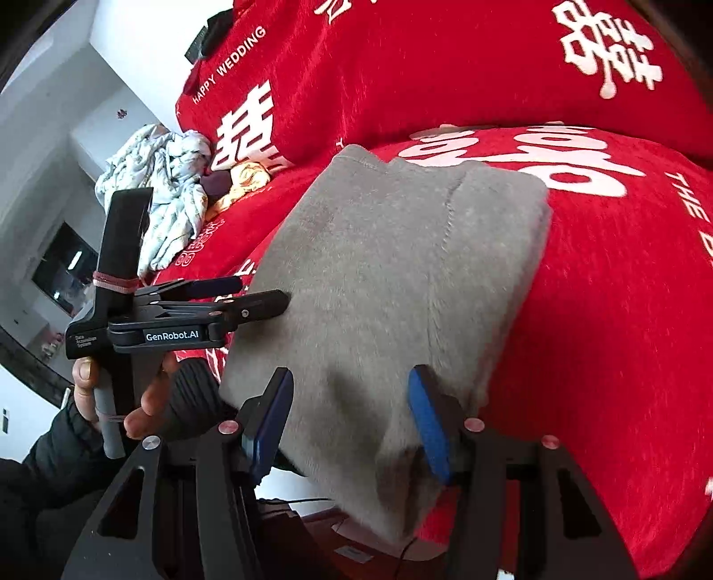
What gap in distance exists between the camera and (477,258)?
0.426 ft

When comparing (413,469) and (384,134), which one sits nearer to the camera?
(413,469)

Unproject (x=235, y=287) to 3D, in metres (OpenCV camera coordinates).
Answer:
(-0.120, -0.018, 0.271)

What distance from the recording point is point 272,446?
8.1cm

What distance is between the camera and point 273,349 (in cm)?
18.8

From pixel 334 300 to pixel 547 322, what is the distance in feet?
0.437

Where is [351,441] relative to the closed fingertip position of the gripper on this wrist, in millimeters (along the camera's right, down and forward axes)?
(0, 34, -1)

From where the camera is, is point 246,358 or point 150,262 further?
point 150,262

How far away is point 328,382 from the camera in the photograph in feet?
0.490

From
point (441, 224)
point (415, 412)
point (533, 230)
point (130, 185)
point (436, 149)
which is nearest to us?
point (415, 412)

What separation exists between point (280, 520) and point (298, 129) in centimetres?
76.8

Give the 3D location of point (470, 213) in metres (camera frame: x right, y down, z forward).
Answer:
(0.075, -0.057, 0.152)

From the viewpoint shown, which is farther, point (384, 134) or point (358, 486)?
point (384, 134)

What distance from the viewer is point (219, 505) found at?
0.047 meters

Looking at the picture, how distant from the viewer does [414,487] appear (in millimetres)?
107

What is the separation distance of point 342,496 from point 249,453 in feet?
0.252

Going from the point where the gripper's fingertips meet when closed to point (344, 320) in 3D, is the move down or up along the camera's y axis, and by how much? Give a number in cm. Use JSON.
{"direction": "up", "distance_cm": 2.7}

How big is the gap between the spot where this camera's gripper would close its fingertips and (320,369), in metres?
0.032

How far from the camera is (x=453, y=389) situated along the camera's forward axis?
11.5cm

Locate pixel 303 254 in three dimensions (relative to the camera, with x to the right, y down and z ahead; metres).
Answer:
(-0.036, -0.040, 0.212)

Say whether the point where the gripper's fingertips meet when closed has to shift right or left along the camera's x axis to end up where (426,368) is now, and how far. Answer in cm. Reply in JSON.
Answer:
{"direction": "right", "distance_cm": 3.2}

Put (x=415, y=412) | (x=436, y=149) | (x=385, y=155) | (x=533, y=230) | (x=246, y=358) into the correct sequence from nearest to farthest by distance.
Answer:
1. (x=415, y=412)
2. (x=533, y=230)
3. (x=246, y=358)
4. (x=436, y=149)
5. (x=385, y=155)

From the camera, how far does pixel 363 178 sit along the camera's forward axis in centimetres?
25.0

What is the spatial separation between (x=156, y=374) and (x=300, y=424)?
0.121 metres

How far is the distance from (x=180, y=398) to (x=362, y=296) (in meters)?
0.379

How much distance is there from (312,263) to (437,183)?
119 millimetres

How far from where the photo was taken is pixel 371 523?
0.104 meters
